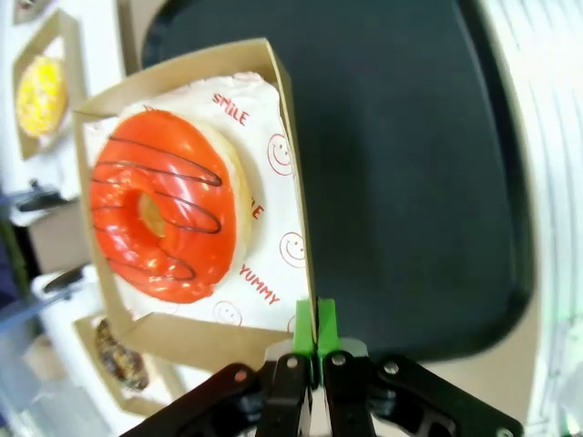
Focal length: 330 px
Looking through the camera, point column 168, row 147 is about 12 centimeters away.
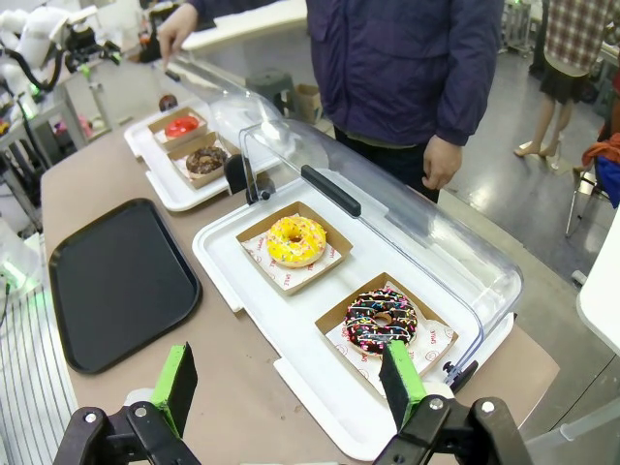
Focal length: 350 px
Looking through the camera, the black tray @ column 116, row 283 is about 55 centimeters away.
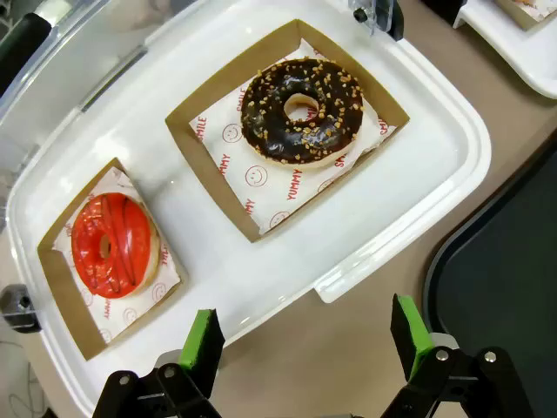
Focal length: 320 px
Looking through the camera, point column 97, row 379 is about 26 centimeters away.
